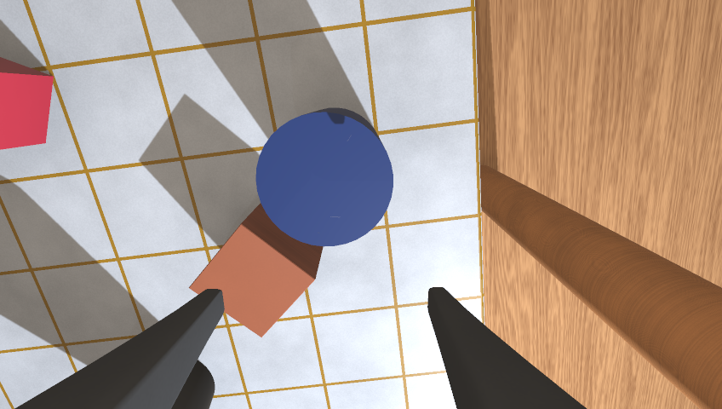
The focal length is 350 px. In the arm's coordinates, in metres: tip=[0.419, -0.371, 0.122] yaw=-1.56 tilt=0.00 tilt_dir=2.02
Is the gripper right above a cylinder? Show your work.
Cylinder: at (325, 177)
Where the gripper would land: (341, 203)
Gap right in the image ≈ -0.003 m
Gap up in the image ≈ 0.030 m
Image right, in the arm's axes = (cos(yaw), sin(yaw)) = (cos(-1.56), sin(-1.56)) = (0.011, -1.000)
Image up, in the arm's axes = (-sin(yaw), cos(yaw)) = (1.000, 0.011)
Move = gap right × image right + gap up × image up = -0.003 × (0.011, -1.000) + 0.030 × (1.000, 0.011) = (0.030, 0.003) m
Target = tip + move = (0.419, -0.371) + (0.030, 0.003) = (0.449, -0.368) m
Distance to move = √(0.030² + 0.003²) = 0.030 m
Lined up (within 0.02 m)? 0.030 ≥ 0.02, so no
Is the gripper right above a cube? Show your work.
Cube: at (260, 272)
Where the gripper would land: (341, 203)
Gap right in the image ≈ -0.037 m
Gap up in the image ≈ -0.021 m
Image right, in the arm's axes = (cos(yaw), sin(yaw)) = (cos(-1.56), sin(-1.56)) = (0.011, -1.000)
Image up, in the arm's axes = (-sin(yaw), cos(yaw)) = (1.000, 0.011)
Move = gap right × image right + gap up × image up = -0.037 × (0.011, -1.000) + (-0.021) × (1.000, 0.011) = (-0.021, 0.037) m
Target = tip + move = (0.419, -0.371) + (-0.021, 0.037) = (0.398, -0.334) m
Distance to move = √((-0.021)² + 0.037²) = 0.043 m
Lined up (within 0.02 m)? 0.043 ≥ 0.02, so no
